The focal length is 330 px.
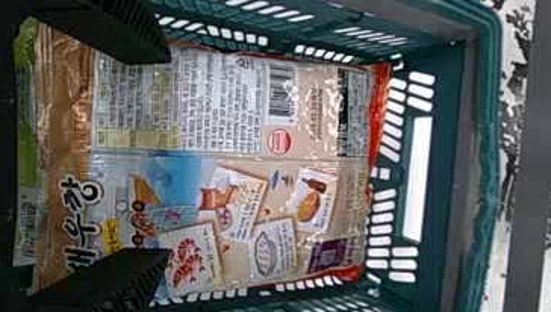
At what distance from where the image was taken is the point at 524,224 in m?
1.672

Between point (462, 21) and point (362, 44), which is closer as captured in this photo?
point (462, 21)

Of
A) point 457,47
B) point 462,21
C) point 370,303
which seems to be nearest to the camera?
point 462,21

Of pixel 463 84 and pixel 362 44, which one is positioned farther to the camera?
pixel 362 44

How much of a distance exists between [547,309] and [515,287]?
1.191 ft

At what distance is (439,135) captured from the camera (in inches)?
8.14

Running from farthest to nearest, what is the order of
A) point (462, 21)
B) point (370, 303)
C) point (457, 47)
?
point (370, 303)
point (457, 47)
point (462, 21)

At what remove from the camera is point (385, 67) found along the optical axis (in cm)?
25.1

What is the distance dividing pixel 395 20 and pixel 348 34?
33 millimetres

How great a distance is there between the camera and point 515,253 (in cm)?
165.9

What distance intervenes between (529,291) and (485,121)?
7.043ft

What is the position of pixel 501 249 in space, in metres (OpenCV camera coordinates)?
(1.160, 0.478, 1.611)

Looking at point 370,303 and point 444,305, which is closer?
point 444,305

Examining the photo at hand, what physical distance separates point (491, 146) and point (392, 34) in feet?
0.292

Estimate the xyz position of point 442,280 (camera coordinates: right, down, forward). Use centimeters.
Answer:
(10.3, 7.7, 19.6)

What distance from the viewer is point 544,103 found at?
1.664m

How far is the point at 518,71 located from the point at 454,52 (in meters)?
1.791

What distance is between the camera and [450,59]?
206 millimetres

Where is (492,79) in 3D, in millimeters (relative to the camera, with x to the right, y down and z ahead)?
(129, -45, 186)

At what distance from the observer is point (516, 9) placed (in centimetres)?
153.6

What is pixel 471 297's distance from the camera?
18.5 centimetres

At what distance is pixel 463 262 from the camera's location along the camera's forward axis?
187mm

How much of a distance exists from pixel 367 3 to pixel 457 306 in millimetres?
179
